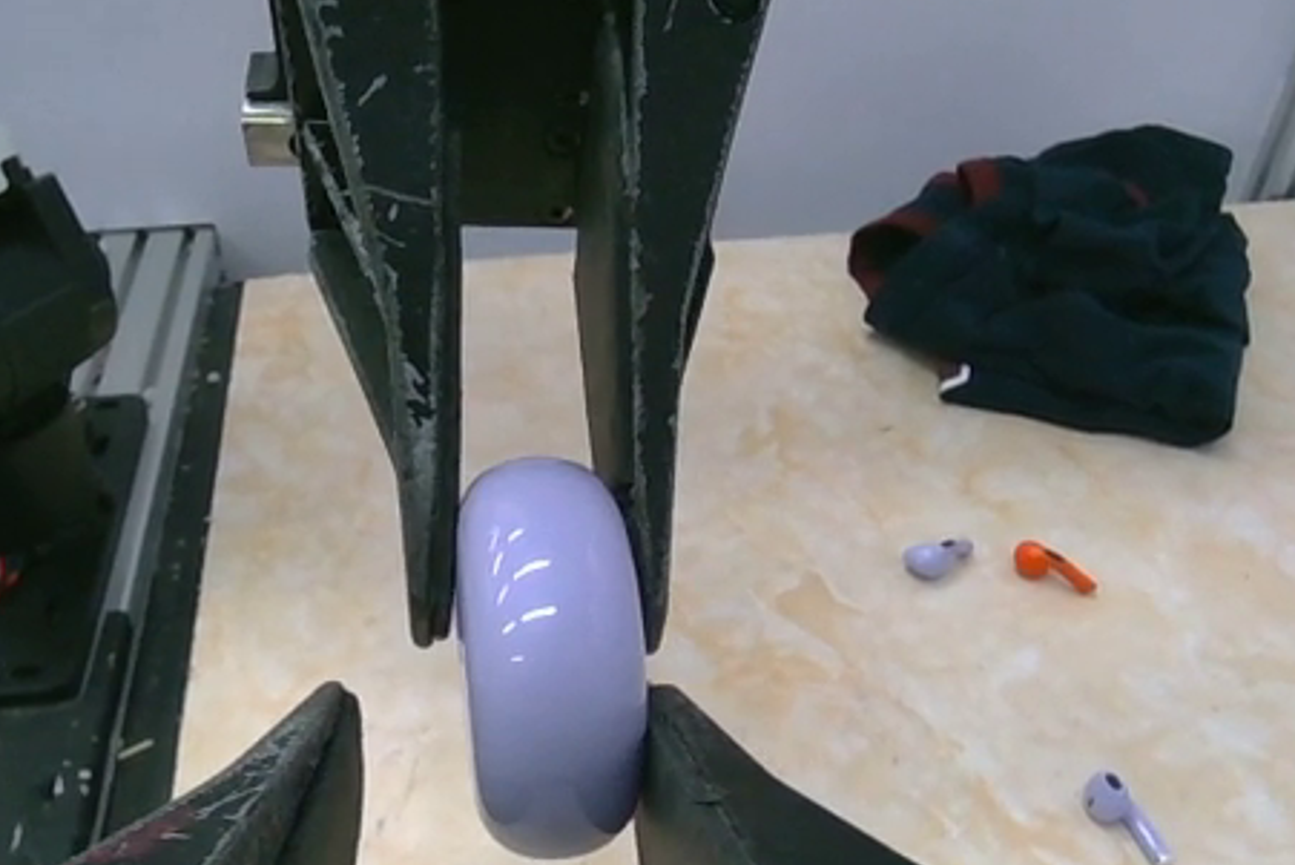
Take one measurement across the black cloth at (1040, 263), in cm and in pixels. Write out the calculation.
True span ≈ 20.2 cm
Opposite edges: (855, 232), (1246, 299)
Apparent span = √((1246 − 855)² + (299 − 232)²) = 397 px
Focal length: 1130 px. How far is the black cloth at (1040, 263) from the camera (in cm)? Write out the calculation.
Distance = focal length × true span ÷ apparent span = 1130 × 20.2 ÷ 397 = 57.5 cm
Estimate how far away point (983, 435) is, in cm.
53.0
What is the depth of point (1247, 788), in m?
0.371
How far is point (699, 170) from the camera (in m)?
0.131
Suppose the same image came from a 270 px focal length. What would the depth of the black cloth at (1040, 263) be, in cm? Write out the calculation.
Distance = focal length × true span ÷ apparent span = 270 × 20.2 ÷ 397 = 13.7 cm
